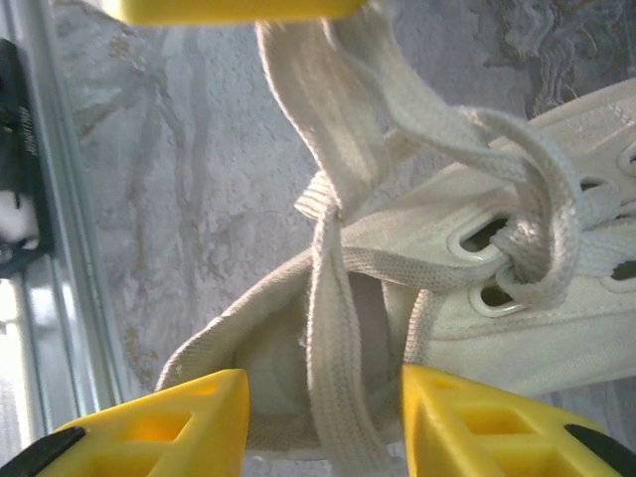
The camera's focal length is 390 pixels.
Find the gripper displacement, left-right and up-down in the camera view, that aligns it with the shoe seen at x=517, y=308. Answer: Right 4.8 centimeters; up 1.6 centimeters
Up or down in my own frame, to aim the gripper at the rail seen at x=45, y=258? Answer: Down
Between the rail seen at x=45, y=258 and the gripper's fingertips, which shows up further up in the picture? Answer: The rail seen at x=45, y=258
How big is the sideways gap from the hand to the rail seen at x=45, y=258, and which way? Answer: Left 19.5 centimeters
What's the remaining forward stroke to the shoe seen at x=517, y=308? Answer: 0.9 centimeters
